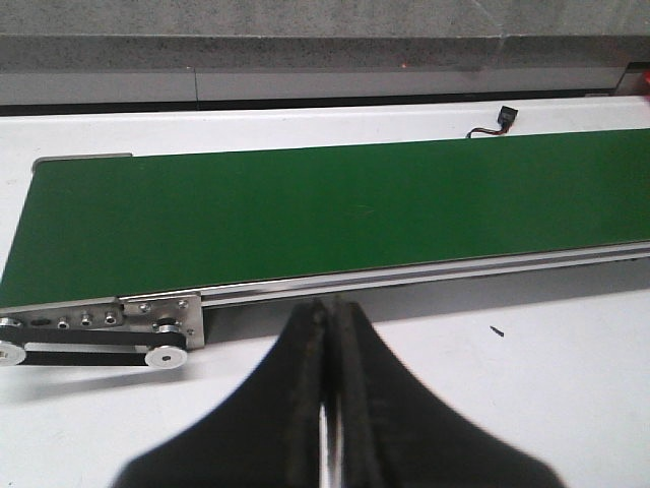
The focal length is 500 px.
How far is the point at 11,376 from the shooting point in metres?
0.357

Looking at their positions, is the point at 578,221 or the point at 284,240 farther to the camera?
the point at 578,221

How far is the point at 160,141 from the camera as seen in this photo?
0.559 metres

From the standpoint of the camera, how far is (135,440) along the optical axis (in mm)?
333

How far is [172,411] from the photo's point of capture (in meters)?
0.349

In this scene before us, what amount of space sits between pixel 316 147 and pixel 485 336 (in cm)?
22.2

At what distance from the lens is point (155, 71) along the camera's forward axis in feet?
1.862

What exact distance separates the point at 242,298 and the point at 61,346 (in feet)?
0.388

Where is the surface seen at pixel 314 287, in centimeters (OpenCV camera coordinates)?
(-0.9, 4.9, 36.8)

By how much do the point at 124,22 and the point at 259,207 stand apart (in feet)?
0.978

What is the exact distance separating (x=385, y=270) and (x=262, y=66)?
32.7 cm

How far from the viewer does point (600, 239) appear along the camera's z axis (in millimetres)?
406

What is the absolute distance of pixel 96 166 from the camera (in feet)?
1.377

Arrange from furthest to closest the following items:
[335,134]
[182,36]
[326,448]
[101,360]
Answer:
1. [335,134]
2. [182,36]
3. [101,360]
4. [326,448]

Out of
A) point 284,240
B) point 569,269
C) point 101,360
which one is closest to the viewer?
point 101,360

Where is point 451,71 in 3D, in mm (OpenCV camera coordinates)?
(164, -195, 652)

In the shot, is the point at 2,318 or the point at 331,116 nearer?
the point at 2,318

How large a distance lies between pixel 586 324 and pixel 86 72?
56.4 cm

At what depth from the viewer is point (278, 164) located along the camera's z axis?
0.443 m

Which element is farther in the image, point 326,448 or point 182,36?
point 182,36

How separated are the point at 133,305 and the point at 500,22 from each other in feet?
1.825

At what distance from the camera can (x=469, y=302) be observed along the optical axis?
44.0 cm

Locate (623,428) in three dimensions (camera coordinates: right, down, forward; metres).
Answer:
(0.218, 0.151, 0.367)
